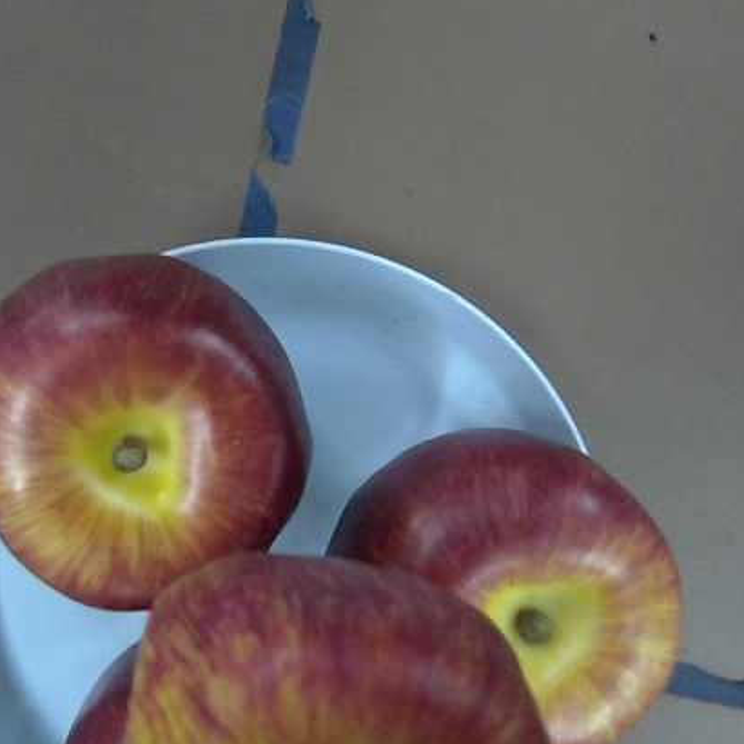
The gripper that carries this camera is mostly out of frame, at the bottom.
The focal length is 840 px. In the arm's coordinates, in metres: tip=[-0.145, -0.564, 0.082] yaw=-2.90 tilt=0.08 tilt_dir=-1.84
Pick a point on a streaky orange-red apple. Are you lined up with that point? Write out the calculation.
Streaky orange-red apple: at (332, 712)
Where the gripper would land: (294, 623)
Error right in the picture: about -0.003 m
Error up in the picture: about 0.024 m (measured in the arm's xy plane; from this camera angle, the point appears below the landing spot)
Picture right, in the arm's axes = (cos(yaw), sin(yaw)) = (cos(-2.90), sin(-2.90)) = (-0.971, -0.239)
Picture up, in the arm's axes = (-sin(yaw), cos(yaw)) = (0.239, -0.971)
Move = error right * picture right + error up * picture up = -0.003 * (-0.971, -0.239) + 0.024 * (0.239, -0.971) = (0.009, -0.023) m
Goal = tip + move = (-0.145, -0.564) + (0.009, -0.023) = (-0.136, -0.587) m
Length of the move = sqrt(0.009^2 + (-0.023)^2) = 0.025 m
Lined up (within 0.02 m)? 0.025 >= 0.02, so no
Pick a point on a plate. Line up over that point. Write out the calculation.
Plate: at (400, 365)
Where the gripper would land: (294, 623)
Error right in the picture: about 0.030 m
Error up in the picture: about 0.073 m
Picture right, in the arm's axes = (cos(yaw), sin(yaw)) = (cos(-2.90), sin(-2.90)) = (-0.971, -0.239)
Picture up, in the arm's axes = (-sin(yaw), cos(yaw)) = (0.239, -0.971)
Move = error right * picture right + error up * picture up = 0.030 * (-0.971, -0.239) + 0.073 * (0.239, -0.971) = (-0.012, -0.078) m
Goal = tip + move = (-0.145, -0.564) + (-0.012, -0.078) = (-0.157, -0.642) m
Length of the move = sqrt((-0.012)^2 + (-0.078)^2) = 0.079 m
Lined up before moving (within 0.02 m)? 0.079 >= 0.02, so no
